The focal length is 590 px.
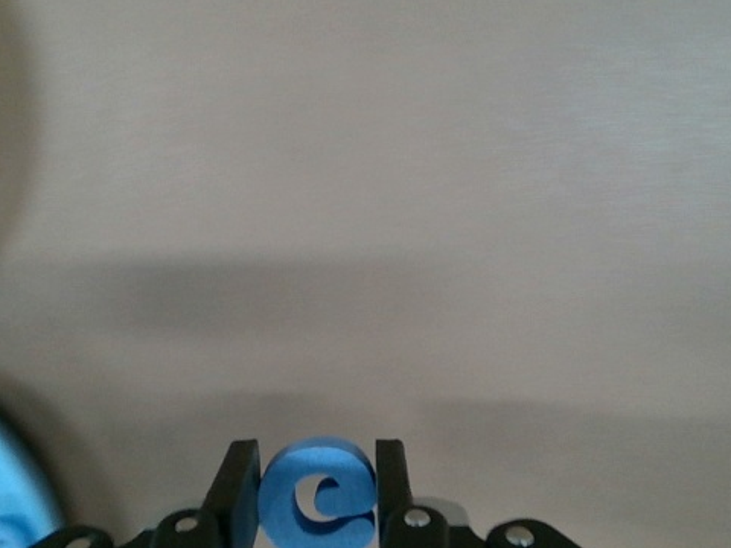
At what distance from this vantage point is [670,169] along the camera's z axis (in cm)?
21.6

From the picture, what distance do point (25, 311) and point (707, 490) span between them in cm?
28.4

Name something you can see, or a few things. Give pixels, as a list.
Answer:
- blue letter [316,500]

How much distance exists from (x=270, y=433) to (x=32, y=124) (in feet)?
0.529

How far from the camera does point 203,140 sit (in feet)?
0.761

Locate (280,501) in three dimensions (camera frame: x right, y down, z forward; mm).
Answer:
(-21, 57, 149)

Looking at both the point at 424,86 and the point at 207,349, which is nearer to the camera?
the point at 424,86

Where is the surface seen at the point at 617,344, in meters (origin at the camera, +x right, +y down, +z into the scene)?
(0.095, 0.027, 0.225)

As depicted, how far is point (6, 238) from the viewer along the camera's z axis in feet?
0.803

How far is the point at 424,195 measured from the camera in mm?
226

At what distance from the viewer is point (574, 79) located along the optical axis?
0.216 metres

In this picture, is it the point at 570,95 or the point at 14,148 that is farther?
the point at 14,148

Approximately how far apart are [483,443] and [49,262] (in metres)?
0.193

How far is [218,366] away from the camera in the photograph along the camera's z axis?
0.242 meters

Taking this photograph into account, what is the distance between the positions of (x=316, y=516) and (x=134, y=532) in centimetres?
8.1

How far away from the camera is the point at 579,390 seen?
22.8 cm

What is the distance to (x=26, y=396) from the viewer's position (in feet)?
0.826
